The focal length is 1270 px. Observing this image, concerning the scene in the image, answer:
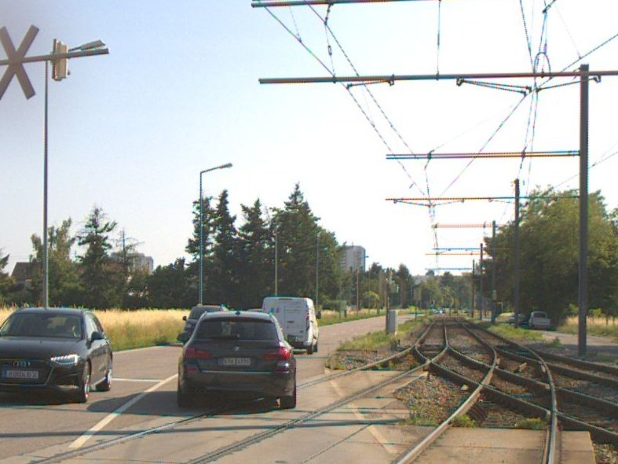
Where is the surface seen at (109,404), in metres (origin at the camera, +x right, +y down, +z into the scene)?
(-3.07, 2.53, 19.30)

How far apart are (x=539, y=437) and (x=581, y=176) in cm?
3581

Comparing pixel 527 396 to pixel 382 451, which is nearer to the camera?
pixel 382 451

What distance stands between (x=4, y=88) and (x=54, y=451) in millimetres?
9935

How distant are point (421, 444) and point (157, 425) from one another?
3.77 meters

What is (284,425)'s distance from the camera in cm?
1669

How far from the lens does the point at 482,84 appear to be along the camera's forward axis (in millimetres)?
24745

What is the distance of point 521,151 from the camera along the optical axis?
5050 cm

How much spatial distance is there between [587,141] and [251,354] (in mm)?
34170

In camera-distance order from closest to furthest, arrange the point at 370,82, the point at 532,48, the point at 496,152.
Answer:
the point at 532,48
the point at 370,82
the point at 496,152

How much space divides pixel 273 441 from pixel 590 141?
37906 millimetres

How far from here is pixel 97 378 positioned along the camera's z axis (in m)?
21.0

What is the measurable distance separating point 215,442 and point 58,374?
20.2 ft

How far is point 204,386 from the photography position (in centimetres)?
1850

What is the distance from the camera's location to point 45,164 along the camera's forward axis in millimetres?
36380

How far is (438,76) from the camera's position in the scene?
2477cm

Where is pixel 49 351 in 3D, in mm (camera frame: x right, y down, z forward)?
(-4116, 1812, 19884)

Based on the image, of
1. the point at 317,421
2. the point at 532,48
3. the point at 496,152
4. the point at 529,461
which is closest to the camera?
the point at 529,461

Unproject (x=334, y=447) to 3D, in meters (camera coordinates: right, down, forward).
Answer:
(0.29, 2.28, 14.06)

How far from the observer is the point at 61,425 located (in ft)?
51.9

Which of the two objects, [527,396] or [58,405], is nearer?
[58,405]

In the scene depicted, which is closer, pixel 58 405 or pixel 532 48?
pixel 58 405

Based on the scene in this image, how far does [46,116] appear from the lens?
119ft
